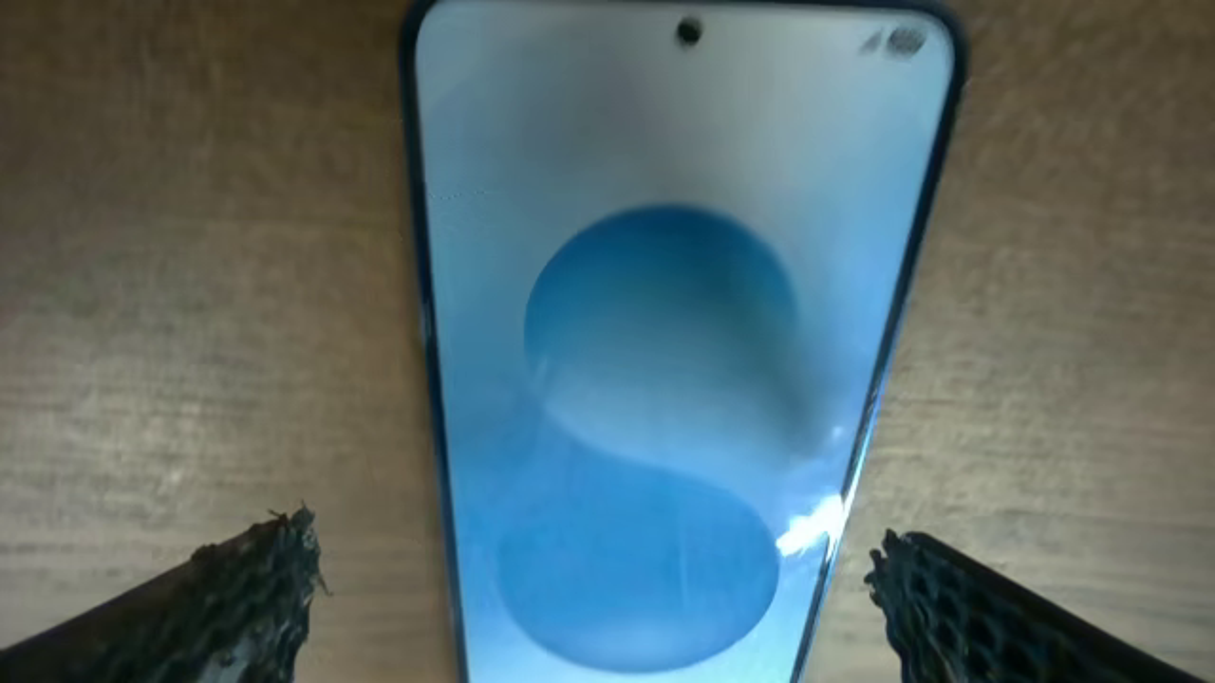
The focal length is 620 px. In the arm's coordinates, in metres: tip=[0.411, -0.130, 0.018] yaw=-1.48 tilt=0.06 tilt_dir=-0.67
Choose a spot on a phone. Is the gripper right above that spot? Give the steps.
Phone: pixel (676, 152)
Spot straight below the gripper: (599, 475)
Error right in the image: about 0.012 m
Error up in the image: about 0.058 m
Image right, in the arm's axes = (cos(yaw), sin(yaw)) = (cos(-1.48), sin(-1.48)) = (0.091, -0.996)
Image up, in the arm's axes = (-sin(yaw), cos(yaw)) = (0.996, 0.091)
Move = error right * image right + error up * image up = 0.012 * (0.091, -0.996) + 0.058 * (0.996, 0.091) = (0.059, -0.007) m
Target = tip + move = (0.411, -0.130) + (0.059, -0.007) = (0.470, -0.137) m
Length of the move = sqrt(0.059^2 + (-0.007)^2) = 0.059 m
Lined up (within 0.02 m)? 0.059 >= 0.02, so no
